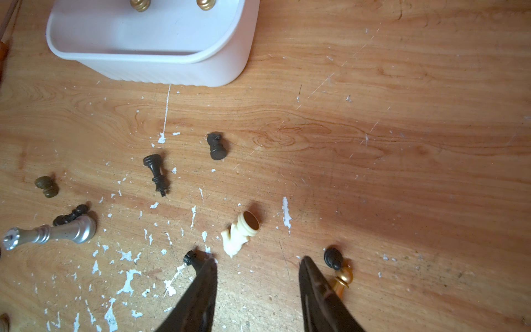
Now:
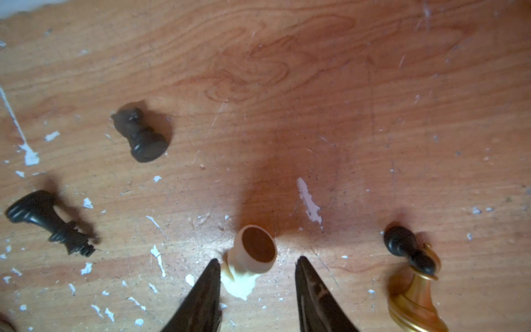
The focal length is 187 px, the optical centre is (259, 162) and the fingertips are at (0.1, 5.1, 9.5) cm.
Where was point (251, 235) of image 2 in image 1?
[249, 215]
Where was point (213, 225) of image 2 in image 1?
[230, 206]
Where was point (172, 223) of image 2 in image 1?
[210, 197]
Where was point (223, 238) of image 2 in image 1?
[232, 216]
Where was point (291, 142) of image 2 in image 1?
[285, 176]
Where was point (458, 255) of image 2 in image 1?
[371, 286]
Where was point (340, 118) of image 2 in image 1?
[314, 173]
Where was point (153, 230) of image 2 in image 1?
[198, 197]
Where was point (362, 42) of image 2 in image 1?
[333, 141]
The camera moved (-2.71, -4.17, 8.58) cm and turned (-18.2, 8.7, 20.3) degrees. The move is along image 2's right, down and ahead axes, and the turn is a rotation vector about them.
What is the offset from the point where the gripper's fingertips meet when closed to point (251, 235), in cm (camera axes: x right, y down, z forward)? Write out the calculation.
Match in image 1: (249, 215)
Lens distortion: small
Corrected for the turn = (249, 215) rotated by (18.2, -8.7, -20.3) degrees = (230, 161)
Parallax in y = 161 - 235 = -74 px
Pixels from centre = 161 - 162 = -1 px
Depth = (focal length * move down - pixels from centre * move ahead) / parallax = (187 * (-4.17) - (-1) * 8.58) / (-74) = (-779.79 - (-8.58)) / (-74) = -771.21 / (-74) = 10.4 cm
Right of the camera: about -0.4 cm
Down from the camera: about 3.8 cm
Offset = (right, down, depth) - fingertips = (-0.4, 3.8, 10.4) - (0.1, 5.1, 9.5) = (-0.5, -1.3, 0.9) cm
Between the fingers? maybe
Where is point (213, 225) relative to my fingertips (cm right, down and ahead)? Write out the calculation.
Match in image 1: (230, 206)
Lens distortion: small
Corrected for the turn = (230, 206) rotated by (18.2, -8.7, -20.3) degrees = (209, 160)
Parallax in y = 160 - 225 = -65 px
Pixels from centre = 160 - 162 = -2 px
Depth = (focal length * move down - pixels from centre * move ahead) / parallax = (187 * (-4.17) - (-2) * 8.58) / (-65) = (-779.79 - (-17.16)) / (-65) = -762.63 / (-65) = 11.7 cm
Right of the camera: about -2.9 cm
Down from the camera: about 3.7 cm
Offset = (right, down, depth) - fingertips = (-2.9, 3.7, 11.7) - (0.1, 5.1, 9.5) = (-3.0, -1.4, 2.2) cm
Between the fingers? no
